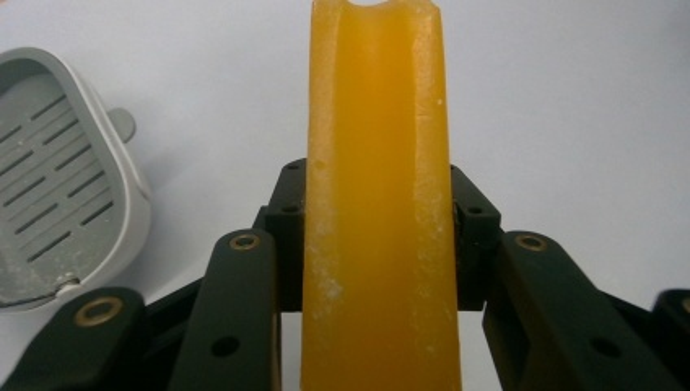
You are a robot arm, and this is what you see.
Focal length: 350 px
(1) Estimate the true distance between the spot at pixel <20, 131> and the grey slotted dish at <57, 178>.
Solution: 35 millimetres
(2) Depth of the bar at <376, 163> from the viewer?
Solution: 80 millimetres
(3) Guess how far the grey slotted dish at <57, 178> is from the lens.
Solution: 171 millimetres
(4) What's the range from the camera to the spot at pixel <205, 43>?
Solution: 242 millimetres
